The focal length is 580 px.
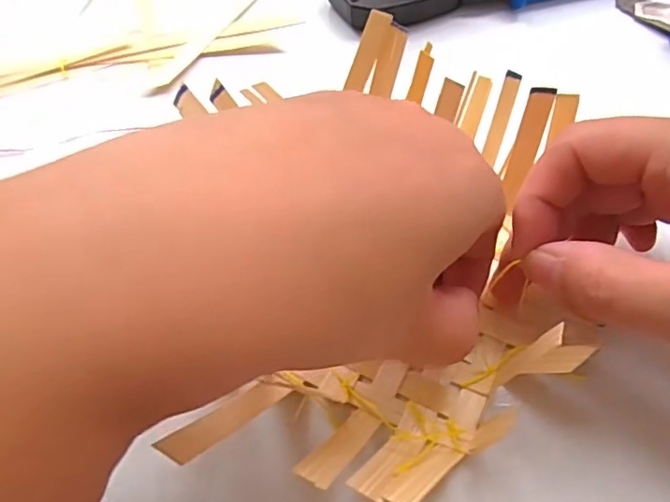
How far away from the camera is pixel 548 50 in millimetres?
295

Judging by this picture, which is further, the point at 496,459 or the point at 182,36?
the point at 182,36

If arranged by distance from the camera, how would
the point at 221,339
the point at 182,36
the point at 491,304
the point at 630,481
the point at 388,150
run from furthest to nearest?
1. the point at 182,36
2. the point at 491,304
3. the point at 630,481
4. the point at 388,150
5. the point at 221,339

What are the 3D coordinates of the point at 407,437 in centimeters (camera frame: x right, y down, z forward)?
(2.4, 5.8, 18.3)

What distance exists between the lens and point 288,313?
0.368ft

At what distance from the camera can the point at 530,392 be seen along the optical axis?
19.4cm

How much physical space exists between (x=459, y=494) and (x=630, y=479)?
0.180ft

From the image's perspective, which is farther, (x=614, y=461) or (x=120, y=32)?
(x=120, y=32)

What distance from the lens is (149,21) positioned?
308mm

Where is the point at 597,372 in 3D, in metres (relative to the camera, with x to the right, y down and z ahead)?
(0.092, 0.043, 0.193)

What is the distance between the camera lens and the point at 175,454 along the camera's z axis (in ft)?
0.472

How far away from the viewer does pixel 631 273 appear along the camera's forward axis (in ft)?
0.494

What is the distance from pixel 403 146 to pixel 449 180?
0.048ft

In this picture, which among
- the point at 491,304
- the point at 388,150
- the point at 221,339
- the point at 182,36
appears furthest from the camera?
the point at 182,36

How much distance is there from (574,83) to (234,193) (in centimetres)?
23.9

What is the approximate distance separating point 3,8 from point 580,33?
11.94 inches

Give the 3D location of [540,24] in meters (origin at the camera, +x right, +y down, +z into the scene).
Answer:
(0.115, -0.126, 0.300)

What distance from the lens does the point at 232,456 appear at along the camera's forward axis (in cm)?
19.3

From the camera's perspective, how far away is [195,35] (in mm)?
301

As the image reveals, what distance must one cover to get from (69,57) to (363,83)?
15.1 centimetres

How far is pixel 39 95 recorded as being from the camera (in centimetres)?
28.1

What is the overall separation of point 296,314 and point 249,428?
0.097 m

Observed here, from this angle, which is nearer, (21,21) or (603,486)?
(603,486)
